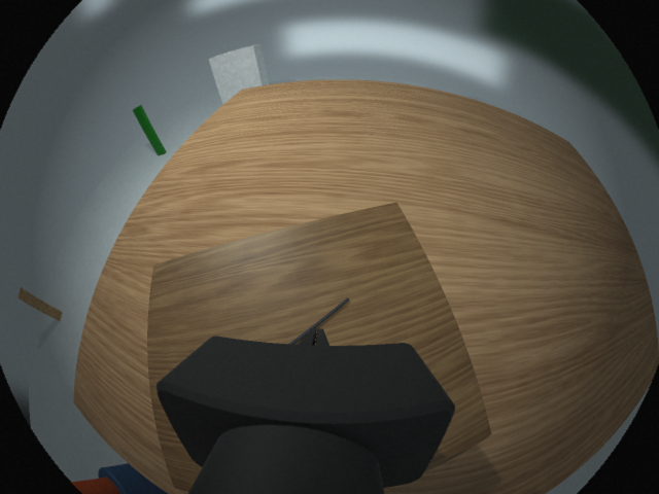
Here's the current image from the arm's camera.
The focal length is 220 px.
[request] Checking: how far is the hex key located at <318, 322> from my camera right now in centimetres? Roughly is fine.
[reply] 20 cm
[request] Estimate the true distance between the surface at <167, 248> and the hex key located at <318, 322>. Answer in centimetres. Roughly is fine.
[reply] 25 cm
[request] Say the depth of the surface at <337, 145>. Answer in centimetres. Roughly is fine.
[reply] 36 cm
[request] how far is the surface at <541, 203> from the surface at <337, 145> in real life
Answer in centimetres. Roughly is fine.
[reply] 42 cm
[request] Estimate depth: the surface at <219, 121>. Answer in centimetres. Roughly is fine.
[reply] 48 cm
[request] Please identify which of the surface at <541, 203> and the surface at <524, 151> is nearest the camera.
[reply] the surface at <541, 203>
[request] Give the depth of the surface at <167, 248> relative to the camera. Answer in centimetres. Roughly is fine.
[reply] 26 cm
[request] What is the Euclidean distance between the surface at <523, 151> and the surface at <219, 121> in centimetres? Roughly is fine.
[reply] 83 cm
